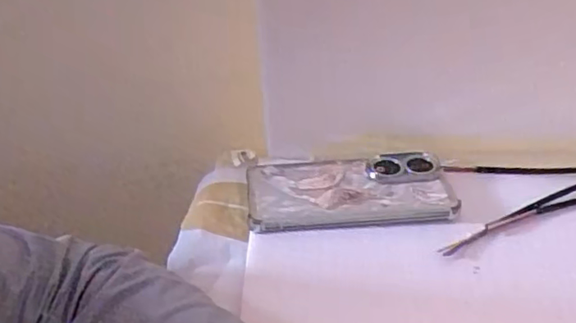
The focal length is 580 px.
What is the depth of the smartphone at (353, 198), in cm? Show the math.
Edges: (247, 201), (451, 185)
Physical span across the view ≈ 16.4 cm
Span in pixels = sqrt((451 - 247)^2 + (201 - 185)^2) = 205 px
Depth = focal length * physical span / span in pixels = 580 * 16.4 / 205 = 46.4 cm
